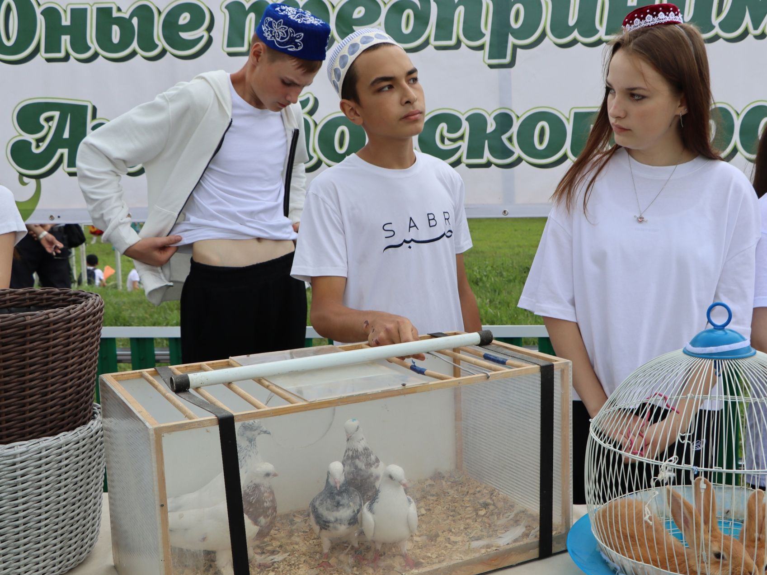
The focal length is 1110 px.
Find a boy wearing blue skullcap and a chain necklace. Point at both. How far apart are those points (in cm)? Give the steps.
Boy wearing blue skullcap: at (219, 191), depth ≈ 305.3 cm
Chain necklace: at (636, 192), depth ≈ 227.7 cm
Difference across the image ≈ 100.6 cm
Depth difference = 305.3 - 227.7 = 77.6 cm
Straight-line distance = √(difference across the image² + depth difference²) = √(100.6² + 77.6²) = 127.1 cm
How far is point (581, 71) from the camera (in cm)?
355.7
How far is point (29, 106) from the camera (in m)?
3.519
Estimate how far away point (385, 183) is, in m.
2.476
